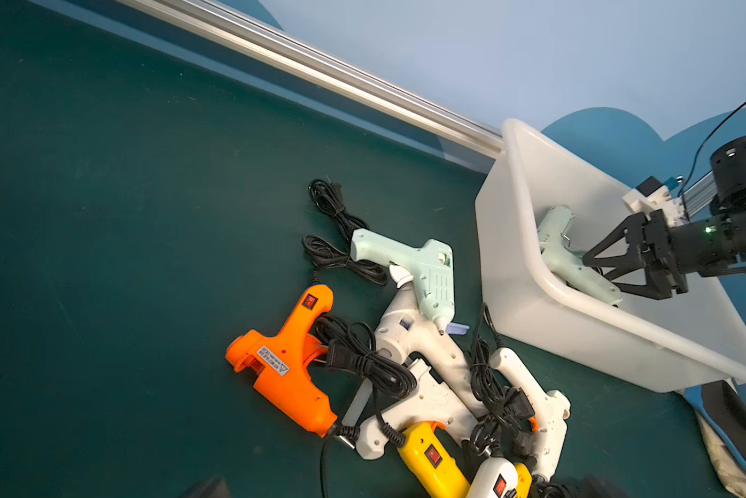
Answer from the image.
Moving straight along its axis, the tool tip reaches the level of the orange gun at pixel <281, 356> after 0.161 m.
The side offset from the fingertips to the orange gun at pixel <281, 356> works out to 0.100 m left.
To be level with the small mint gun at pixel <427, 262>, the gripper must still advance 0.258 m.
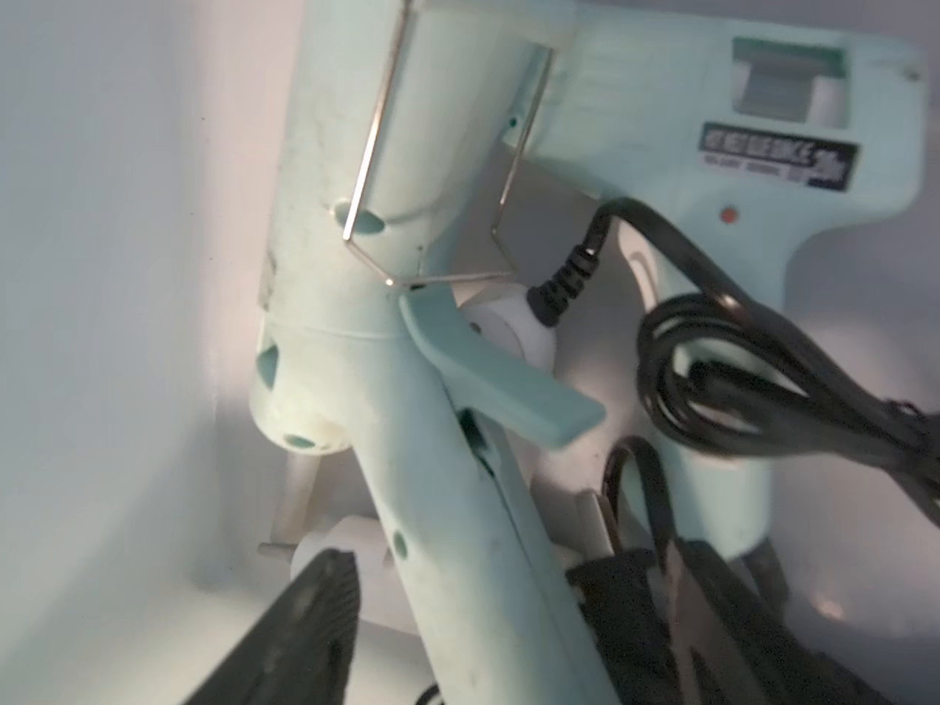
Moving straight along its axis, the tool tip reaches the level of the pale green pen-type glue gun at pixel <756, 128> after 0.036 m.
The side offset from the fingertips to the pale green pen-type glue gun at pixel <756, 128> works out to 0.043 m right.
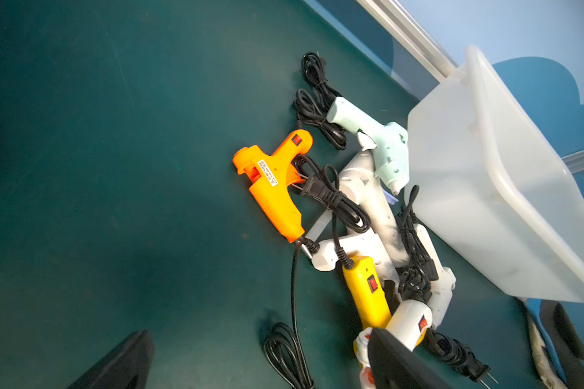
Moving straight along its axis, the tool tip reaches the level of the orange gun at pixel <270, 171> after 0.139 m.
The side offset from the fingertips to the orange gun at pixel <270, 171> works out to 0.007 m right.
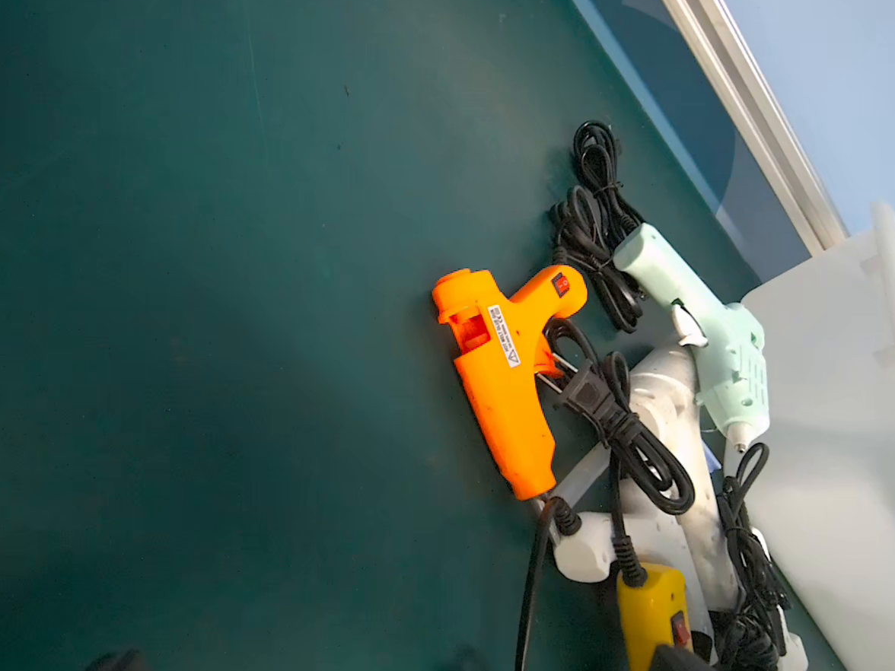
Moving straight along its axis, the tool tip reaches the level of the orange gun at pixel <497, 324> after 0.136 m.
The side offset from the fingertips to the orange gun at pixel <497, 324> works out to 0.039 m right.
